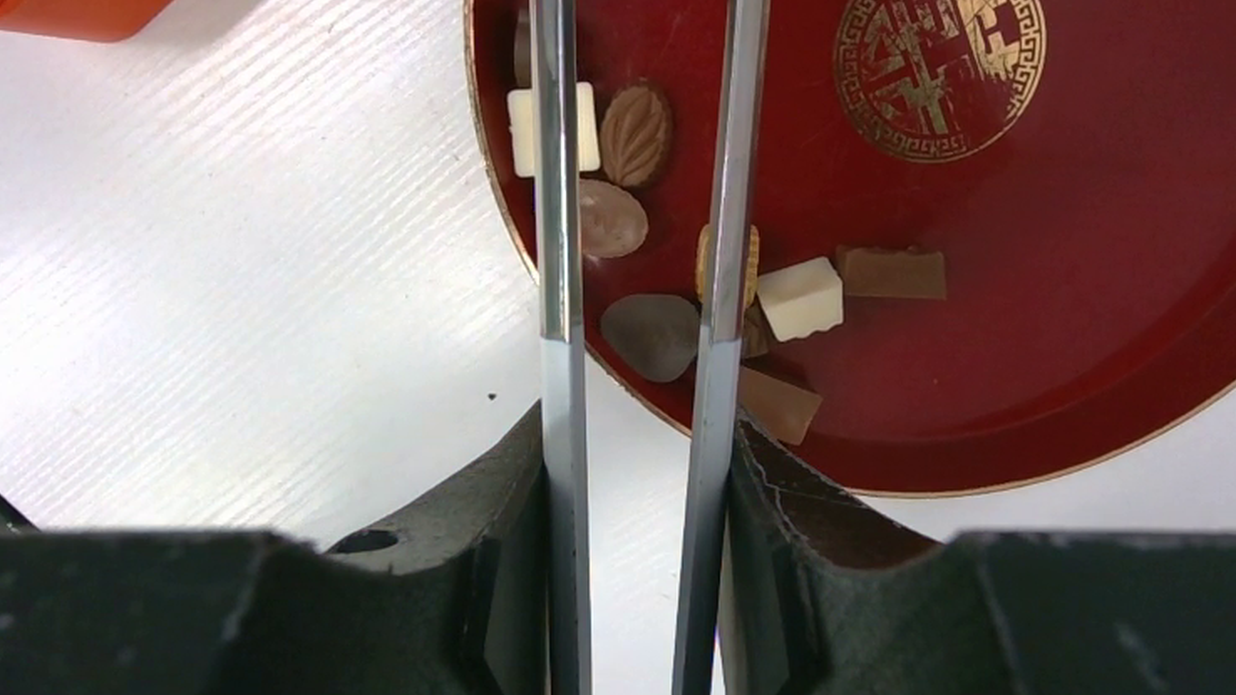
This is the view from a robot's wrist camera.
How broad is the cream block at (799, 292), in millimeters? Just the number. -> 26
